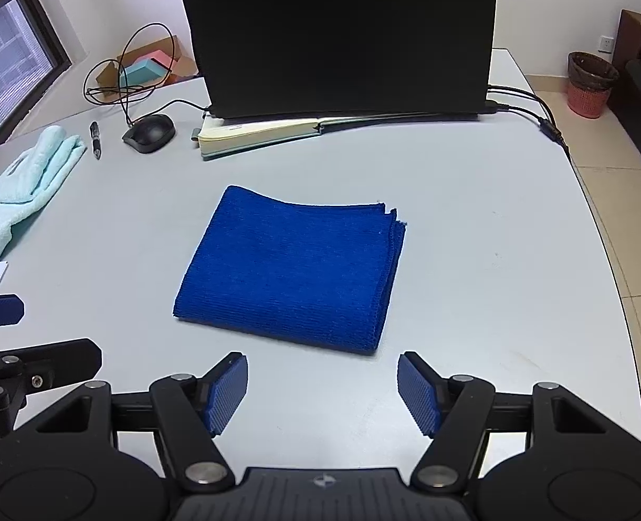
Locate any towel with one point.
column 293, row 268
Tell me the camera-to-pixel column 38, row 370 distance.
Approx. 129 millimeters.
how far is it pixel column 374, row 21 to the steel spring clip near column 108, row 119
No steel spring clip in view.
